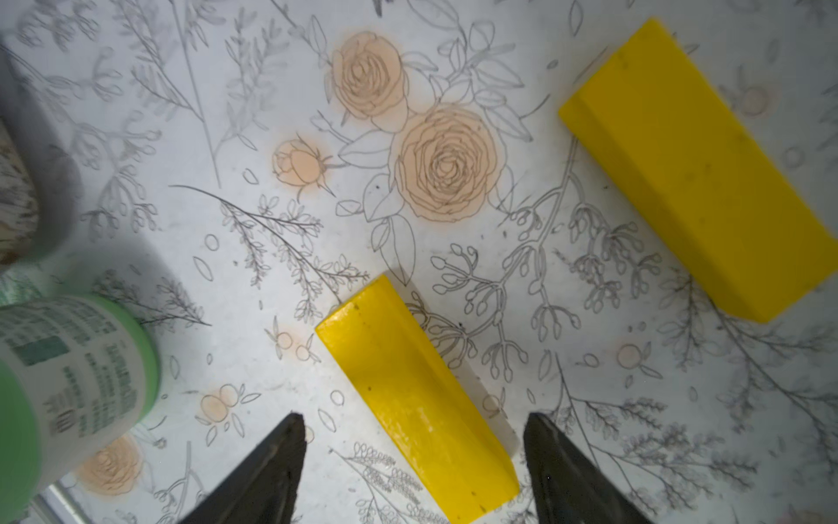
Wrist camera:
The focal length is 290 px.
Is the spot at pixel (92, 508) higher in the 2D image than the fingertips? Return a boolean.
false
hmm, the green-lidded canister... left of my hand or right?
left
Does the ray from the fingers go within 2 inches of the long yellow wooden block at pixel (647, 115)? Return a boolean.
false
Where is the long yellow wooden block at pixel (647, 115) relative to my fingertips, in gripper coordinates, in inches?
2.8 inches right, 3.4 inches up and 1.4 inches forward
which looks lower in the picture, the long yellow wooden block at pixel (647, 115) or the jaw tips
the jaw tips
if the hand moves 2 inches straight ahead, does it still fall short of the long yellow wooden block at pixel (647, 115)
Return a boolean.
false
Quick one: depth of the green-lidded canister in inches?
approximately 4.1 inches
